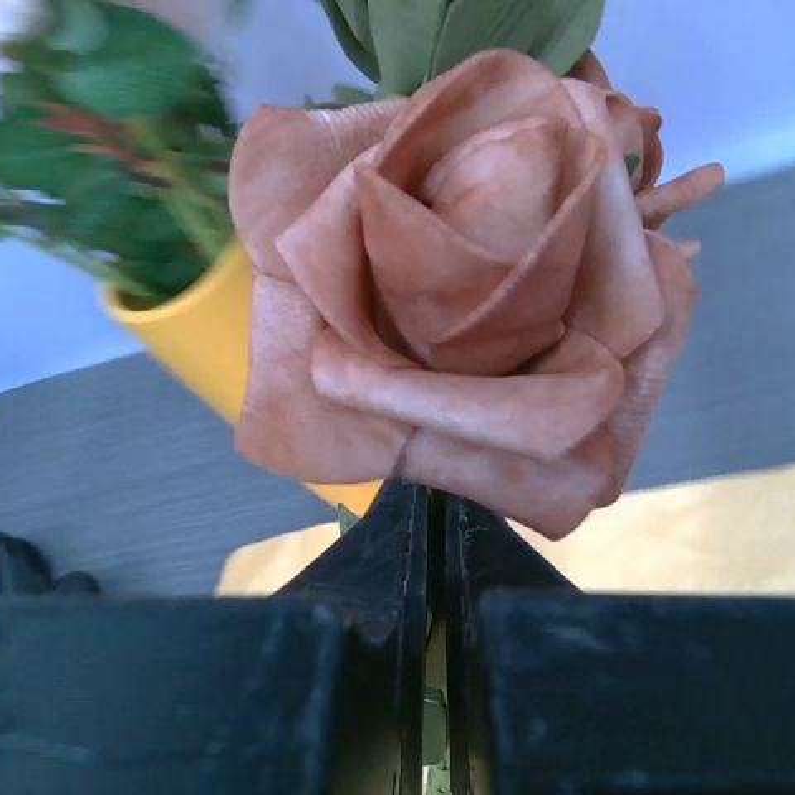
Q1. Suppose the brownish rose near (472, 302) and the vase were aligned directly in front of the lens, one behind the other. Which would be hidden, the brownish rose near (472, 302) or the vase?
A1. the vase

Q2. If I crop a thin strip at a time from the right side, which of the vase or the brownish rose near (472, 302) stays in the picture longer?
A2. the vase

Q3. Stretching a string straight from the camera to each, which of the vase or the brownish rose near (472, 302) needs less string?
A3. the brownish rose

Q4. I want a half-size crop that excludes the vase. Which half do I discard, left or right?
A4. left

